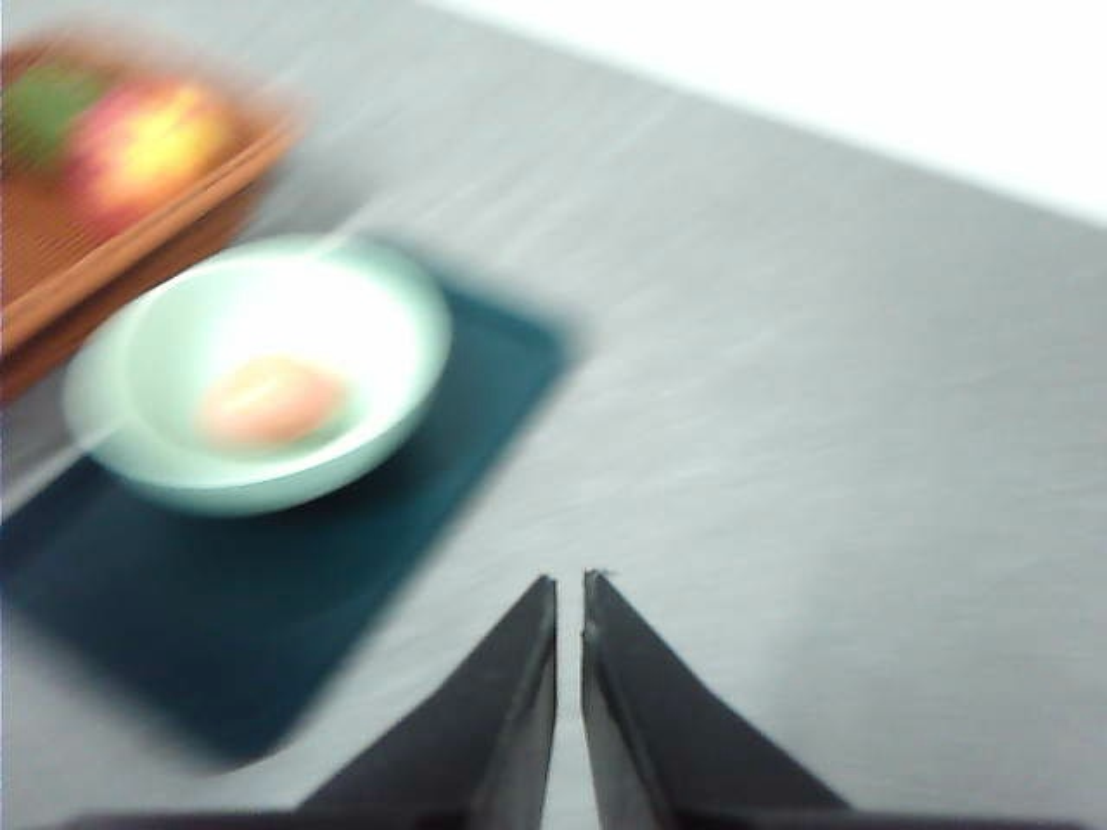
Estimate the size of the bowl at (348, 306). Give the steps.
Actual span ~ 19.6 cm
Opposite edges: (98, 460), (438, 290)
Span in the image = sqrt((438 - 98)**2 + (460 - 290)**2) = 380 px
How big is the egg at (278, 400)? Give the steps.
Actual span ~ 6.2 cm
Opposite edges: (203, 400), (341, 400)
Span in the image = 341 - 203 = 138 px
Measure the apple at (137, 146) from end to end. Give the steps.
Actual span ~ 10.1 cm
Opposite edges: (69, 194), (214, 93)
Span in the image = sqrt((214 - 69)**2 + (194 - 93)**2) = 177 px
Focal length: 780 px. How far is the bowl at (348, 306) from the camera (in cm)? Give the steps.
Depth = focal length * actual span / span in the image = 780 * 19.6 / 380 = 40.2 cm
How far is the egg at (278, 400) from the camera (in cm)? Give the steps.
Depth = focal length * actual span / span in the image = 780 * 6.2 / 138 = 35.0 cm
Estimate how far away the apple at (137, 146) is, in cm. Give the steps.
Depth = focal length * actual span / span in the image = 780 * 10.1 / 177 = 44.5 cm
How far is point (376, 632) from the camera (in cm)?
32.7
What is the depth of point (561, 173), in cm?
56.5
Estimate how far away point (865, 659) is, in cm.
34.2
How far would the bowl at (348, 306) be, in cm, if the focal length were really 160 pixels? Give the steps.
Depth = focal length * actual span / span in the image = 160 * 19.6 / 380 = 8.3 cm
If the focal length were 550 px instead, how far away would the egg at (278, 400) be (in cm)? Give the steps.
Depth = focal length * actual span / span in the image = 550 * 6.2 / 138 = 24.7 cm
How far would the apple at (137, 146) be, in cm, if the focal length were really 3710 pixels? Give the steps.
Depth = focal length * actual span / span in the image = 3710 * 10.1 / 177 = 211.7 cm
